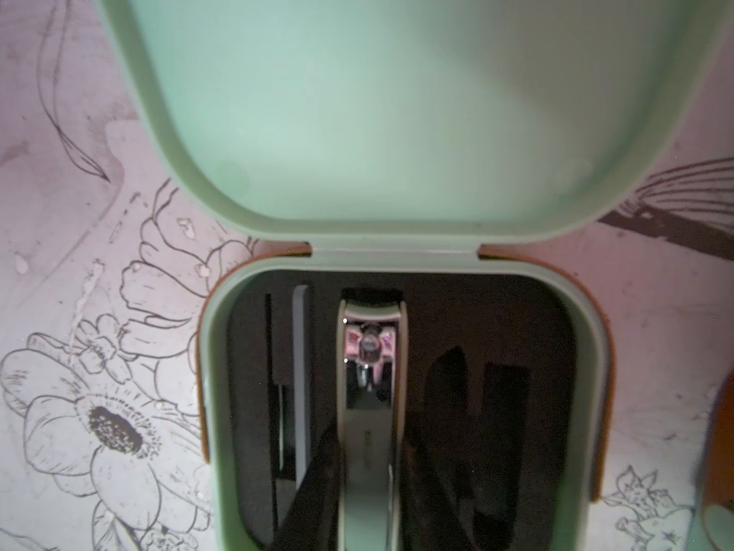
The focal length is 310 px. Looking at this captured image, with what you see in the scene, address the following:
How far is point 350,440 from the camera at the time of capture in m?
0.085

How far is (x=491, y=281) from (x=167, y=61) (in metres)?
0.089

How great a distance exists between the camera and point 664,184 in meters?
0.085

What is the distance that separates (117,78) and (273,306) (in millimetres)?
85

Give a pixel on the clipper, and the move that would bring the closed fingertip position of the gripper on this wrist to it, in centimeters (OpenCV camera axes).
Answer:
(368, 430), offset (-0.1, -1.0, -1.2)

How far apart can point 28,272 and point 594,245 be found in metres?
0.192

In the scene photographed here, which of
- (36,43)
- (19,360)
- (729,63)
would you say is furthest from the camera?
(19,360)

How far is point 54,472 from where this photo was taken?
12.7cm

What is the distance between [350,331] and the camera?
0.081m

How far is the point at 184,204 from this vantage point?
102 millimetres

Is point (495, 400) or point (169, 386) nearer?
point (495, 400)

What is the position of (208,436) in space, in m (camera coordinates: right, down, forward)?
(-0.050, 0.047, 0.099)

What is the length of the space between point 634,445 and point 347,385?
0.094m

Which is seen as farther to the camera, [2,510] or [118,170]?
[2,510]

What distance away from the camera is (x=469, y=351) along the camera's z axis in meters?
0.090

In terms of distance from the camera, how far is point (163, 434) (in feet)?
0.386

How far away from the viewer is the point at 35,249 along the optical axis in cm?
11.2

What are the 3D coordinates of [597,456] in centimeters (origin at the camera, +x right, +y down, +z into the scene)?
(6.5, 4.8, 8.8)
